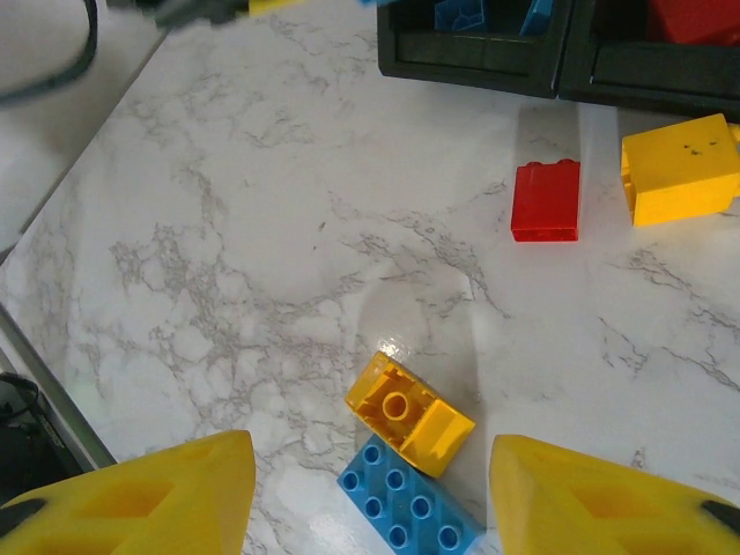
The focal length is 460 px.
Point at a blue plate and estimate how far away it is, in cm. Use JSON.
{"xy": [405, 513], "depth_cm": 19.9}
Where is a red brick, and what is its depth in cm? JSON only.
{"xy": [546, 202], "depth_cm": 23.0}
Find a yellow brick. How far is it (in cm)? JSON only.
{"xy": [411, 414], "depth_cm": 21.4}
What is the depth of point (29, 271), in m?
0.459
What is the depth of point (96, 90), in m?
0.556
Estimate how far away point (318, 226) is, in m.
0.312
